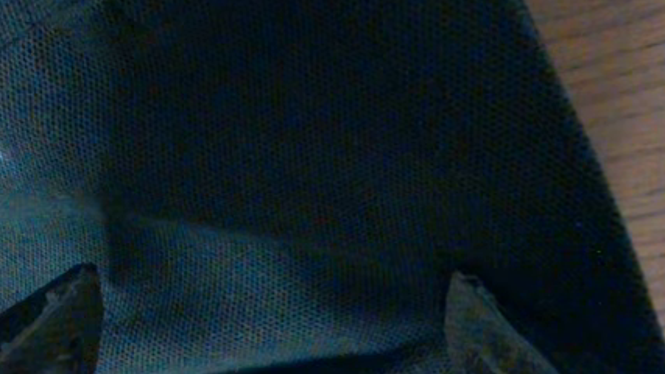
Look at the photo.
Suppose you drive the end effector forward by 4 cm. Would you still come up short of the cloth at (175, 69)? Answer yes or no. no
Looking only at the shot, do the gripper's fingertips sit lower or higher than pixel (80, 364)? higher
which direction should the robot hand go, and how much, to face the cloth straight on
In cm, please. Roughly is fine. left by 2 cm; up by 4 cm
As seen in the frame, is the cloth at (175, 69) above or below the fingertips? above
